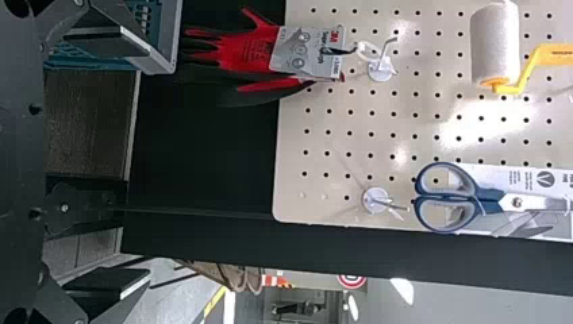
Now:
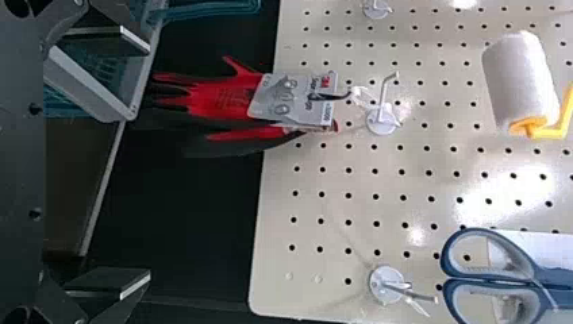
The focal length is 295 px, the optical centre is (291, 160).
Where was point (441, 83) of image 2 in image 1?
[435, 33]
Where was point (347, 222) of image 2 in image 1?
[348, 154]
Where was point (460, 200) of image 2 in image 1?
[437, 137]
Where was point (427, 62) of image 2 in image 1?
[426, 12]
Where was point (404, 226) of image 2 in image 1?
[392, 157]
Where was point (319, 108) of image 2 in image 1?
[329, 62]
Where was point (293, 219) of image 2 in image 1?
[305, 152]
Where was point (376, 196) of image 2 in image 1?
[371, 133]
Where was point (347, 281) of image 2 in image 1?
[346, 198]
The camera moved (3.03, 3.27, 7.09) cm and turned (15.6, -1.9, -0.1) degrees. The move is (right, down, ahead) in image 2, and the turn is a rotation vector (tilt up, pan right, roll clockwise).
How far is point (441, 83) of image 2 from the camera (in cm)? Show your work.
In image 1: (435, 33)
Lens distortion: small
Corrected for the turn = (435, 33) rotated by (-15.6, 1.9, 0.1) degrees = (436, 119)
Disparity in y = 119 - 83 = 36 px
Pixels from centre = 119 - 160 = -41 px
Depth = (focal length · move down - pixels from centre · move ahead) / disparity = (295 · 3.27 - (-41) · 7.09) / 36 = (964.65 - (-290.69)) / 36 = 1255.34 / 36 = 34.9 cm
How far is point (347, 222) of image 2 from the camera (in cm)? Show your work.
In image 1: (348, 154)
Lens distortion: small
Corrected for the turn = (348, 154) rotated by (-15.6, 1.9, 0.1) degrees = (360, 236)
Disparity in y = 236 - 222 = 14 px
Pixels from centre = 236 - 160 = 76 px
Depth = (focal length · move down - pixels from centre · move ahead) / disparity = (295 · 3.27 - 76 · 7.09) / 14 = (964.65 - 538.84) / 14 = 425.81 / 14 = 30.4 cm
